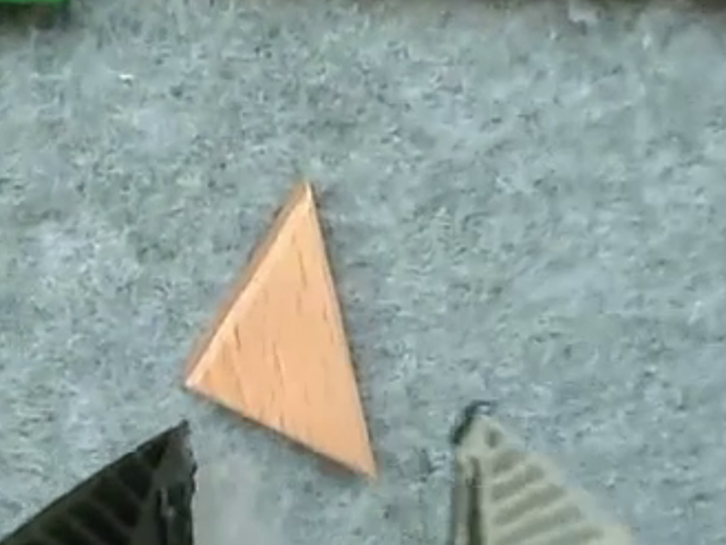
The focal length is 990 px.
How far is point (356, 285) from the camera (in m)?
0.150
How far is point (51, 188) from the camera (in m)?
0.144
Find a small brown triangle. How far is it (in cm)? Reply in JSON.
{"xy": [270, 360], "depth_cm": 15.1}
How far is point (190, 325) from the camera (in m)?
0.152
